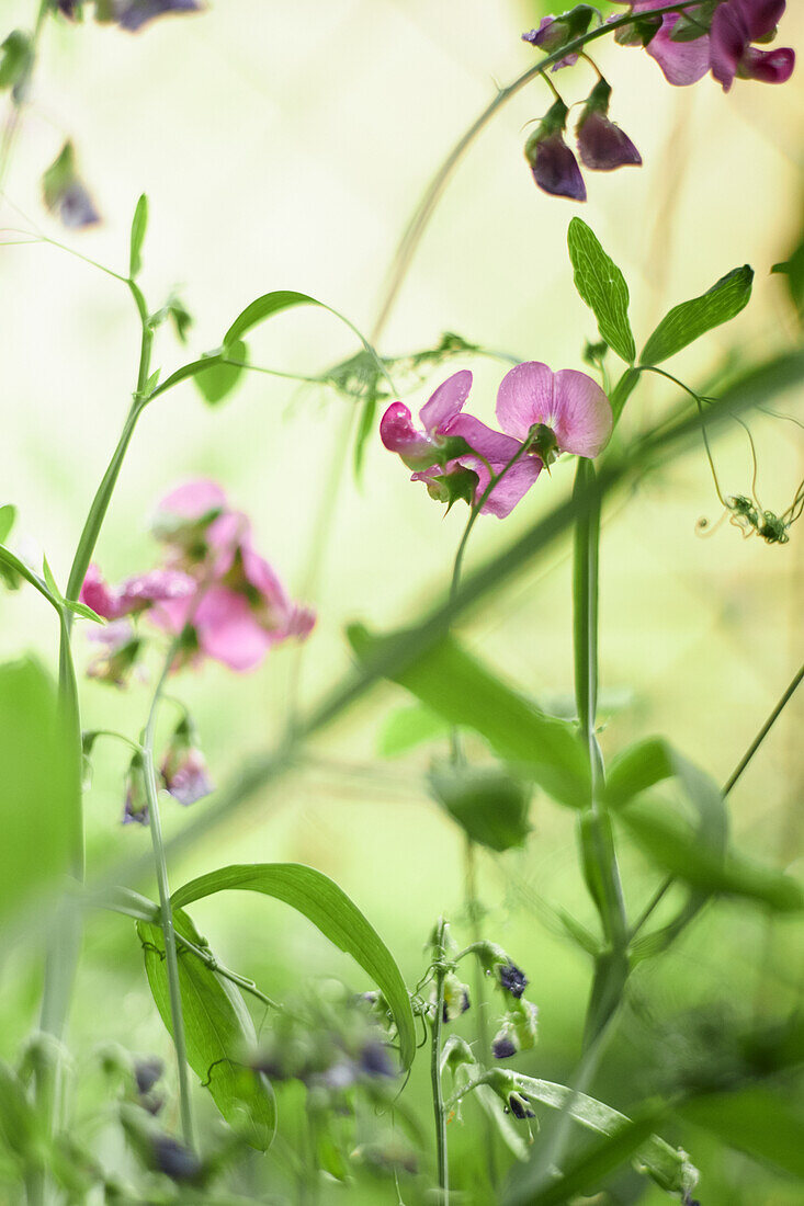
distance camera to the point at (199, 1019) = 30.5 cm
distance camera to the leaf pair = 29.9 cm
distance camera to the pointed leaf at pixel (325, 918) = 29.0 cm
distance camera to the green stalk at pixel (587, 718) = 28.2 cm
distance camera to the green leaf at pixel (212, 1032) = 30.5 cm
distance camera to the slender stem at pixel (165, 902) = 27.7 cm
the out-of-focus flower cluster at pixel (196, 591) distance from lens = 34.9 cm
